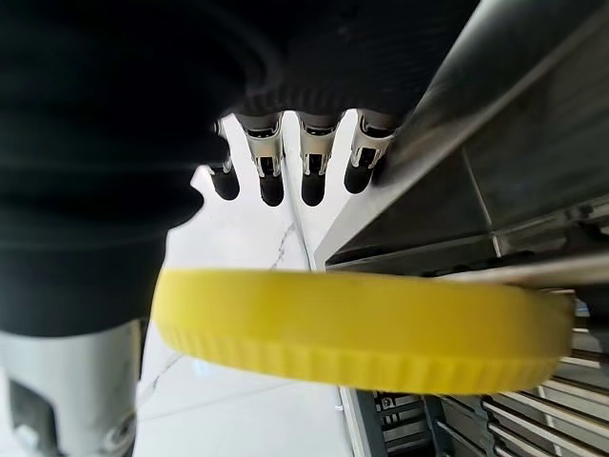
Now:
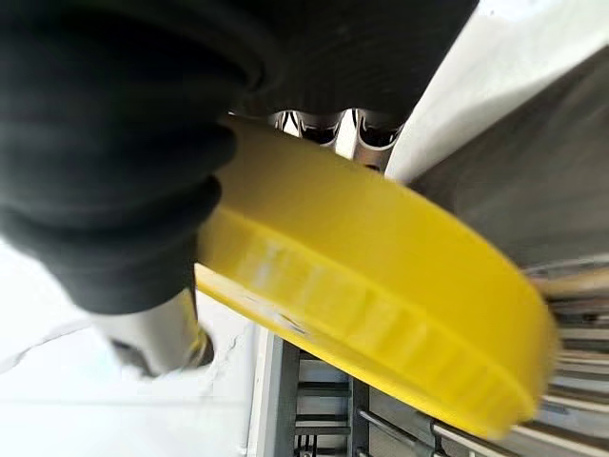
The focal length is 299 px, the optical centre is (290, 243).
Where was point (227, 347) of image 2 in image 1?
hidden
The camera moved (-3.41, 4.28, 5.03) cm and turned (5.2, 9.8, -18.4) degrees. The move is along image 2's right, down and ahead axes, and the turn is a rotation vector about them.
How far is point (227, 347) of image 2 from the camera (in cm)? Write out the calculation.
Match in image 1: hidden, so can't triangulate
Estimated depth ~ 41.2 cm
